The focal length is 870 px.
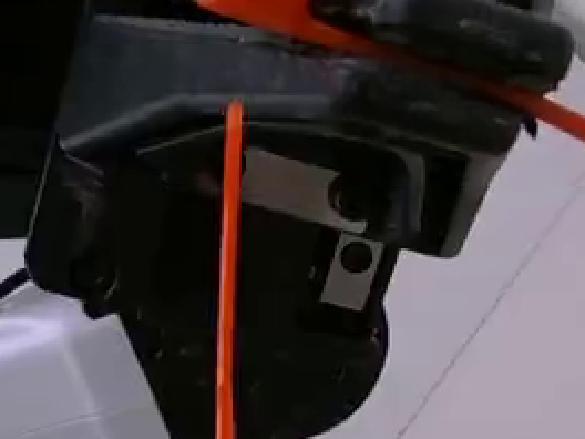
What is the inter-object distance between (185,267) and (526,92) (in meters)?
0.088

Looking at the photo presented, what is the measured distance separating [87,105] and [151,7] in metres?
0.016

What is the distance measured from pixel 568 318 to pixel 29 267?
0.652 m

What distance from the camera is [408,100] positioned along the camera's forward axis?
0.211 ft

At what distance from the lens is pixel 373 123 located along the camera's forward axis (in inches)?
2.59

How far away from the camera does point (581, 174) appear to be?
2.786 ft

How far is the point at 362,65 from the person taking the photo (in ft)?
0.215

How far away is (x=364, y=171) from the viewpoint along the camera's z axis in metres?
0.126

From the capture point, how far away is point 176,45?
9.5 centimetres

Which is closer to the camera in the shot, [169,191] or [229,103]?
[229,103]

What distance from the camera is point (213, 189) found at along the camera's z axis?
129mm

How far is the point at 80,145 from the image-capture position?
0.399 feet

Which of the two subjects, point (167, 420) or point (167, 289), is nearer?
point (167, 289)

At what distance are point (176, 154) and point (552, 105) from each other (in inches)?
2.20

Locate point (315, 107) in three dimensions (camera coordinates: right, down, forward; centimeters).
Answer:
(0.2, -0.9, 7.0)

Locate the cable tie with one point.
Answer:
(229, 322)

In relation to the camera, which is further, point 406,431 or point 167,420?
point 406,431

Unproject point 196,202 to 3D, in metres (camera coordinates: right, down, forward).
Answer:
(-0.016, -0.003, 0.140)
